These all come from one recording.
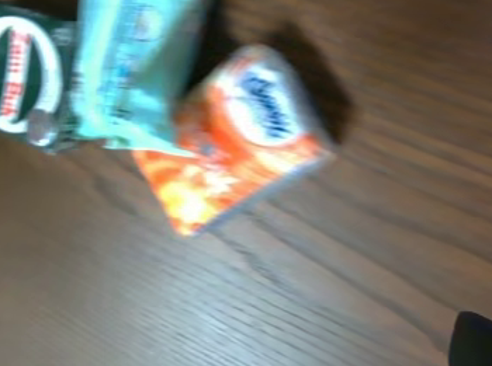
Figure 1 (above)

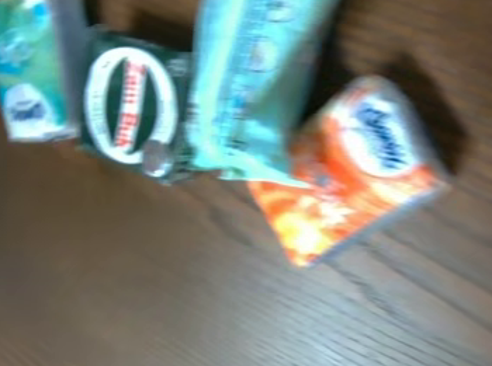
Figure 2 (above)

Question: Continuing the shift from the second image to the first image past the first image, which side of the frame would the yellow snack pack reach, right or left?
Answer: left

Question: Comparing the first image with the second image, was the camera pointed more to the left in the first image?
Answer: no

